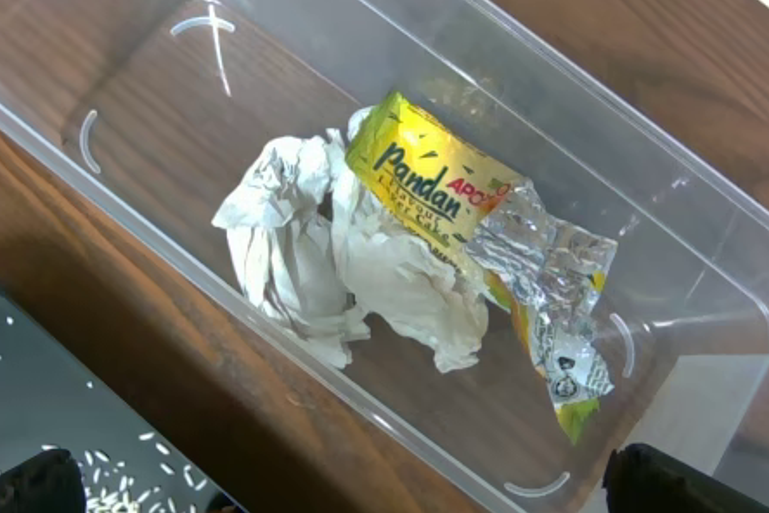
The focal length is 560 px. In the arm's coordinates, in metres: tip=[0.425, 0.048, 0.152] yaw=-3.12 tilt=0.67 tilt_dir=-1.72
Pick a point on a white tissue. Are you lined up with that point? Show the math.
White tissue: pixel (271, 219)
Going straight down, the gripper lands at: (290, 425)
Offset right in the picture ≈ -0.012 m
Offset up in the picture ≈ 0.080 m
Picture right, in the arm's axes = (cos(yaw), sin(yaw)) = (cos(-3.12), sin(-3.12)) = (-1.000, -0.022)
Picture up, in the arm's axes = (-sin(yaw), cos(yaw)) = (0.022, -1.000)
Move = offset right × picture right + offset up × picture up = -0.012 × (-1.000, -0.022) + 0.080 × (0.022, -1.000) = (0.014, -0.080) m
New position = tip + move = (0.425, 0.048) + (0.014, -0.080) = (0.439, -0.032) m
Length of the move = √(0.014² + (-0.080)²) = 0.081 m
Lined up (within 0.02 m)? 0.081 ≥ 0.02, so no
